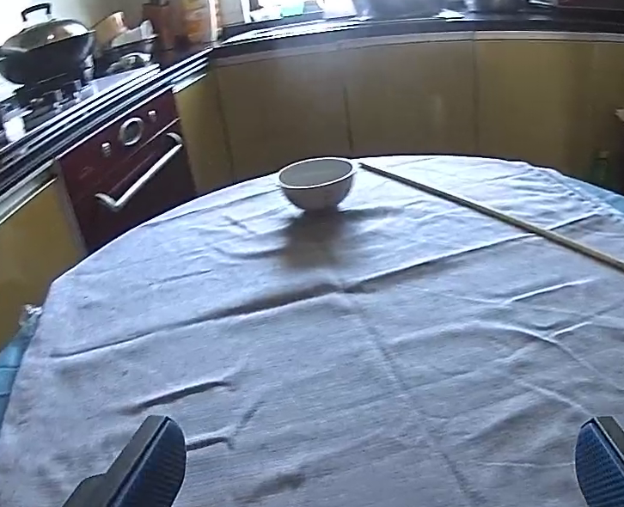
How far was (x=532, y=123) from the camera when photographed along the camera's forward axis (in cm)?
162.5

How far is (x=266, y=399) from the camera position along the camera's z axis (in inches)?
17.55

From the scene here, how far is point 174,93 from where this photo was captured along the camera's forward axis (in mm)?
1344

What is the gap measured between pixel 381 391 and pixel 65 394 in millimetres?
319

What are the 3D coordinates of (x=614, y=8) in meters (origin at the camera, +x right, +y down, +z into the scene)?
(1.061, -0.914, 1.536)

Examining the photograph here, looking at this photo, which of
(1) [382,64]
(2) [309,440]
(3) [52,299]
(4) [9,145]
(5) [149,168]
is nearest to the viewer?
(2) [309,440]

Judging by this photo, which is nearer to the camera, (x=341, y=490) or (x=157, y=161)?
(x=341, y=490)

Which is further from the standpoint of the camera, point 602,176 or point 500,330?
point 602,176

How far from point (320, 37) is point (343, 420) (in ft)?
4.81

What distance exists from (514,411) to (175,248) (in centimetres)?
52.0

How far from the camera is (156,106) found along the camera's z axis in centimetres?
125.0

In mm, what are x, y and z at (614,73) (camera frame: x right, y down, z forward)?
(999, -625, 1493)

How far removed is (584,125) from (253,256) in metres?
1.42

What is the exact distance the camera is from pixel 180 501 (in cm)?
35.9

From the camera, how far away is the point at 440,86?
5.333 feet

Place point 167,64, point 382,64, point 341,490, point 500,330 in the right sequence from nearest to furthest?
point 341,490
point 500,330
point 167,64
point 382,64

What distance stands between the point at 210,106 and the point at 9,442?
1378 millimetres

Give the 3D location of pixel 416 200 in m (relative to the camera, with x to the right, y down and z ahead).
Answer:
(0.151, -0.078, 0.757)

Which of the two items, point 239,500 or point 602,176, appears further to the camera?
point 602,176

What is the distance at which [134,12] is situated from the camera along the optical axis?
204.8 centimetres

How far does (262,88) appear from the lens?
1702 mm

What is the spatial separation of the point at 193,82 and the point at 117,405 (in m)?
1.25

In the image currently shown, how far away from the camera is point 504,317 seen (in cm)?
49.0
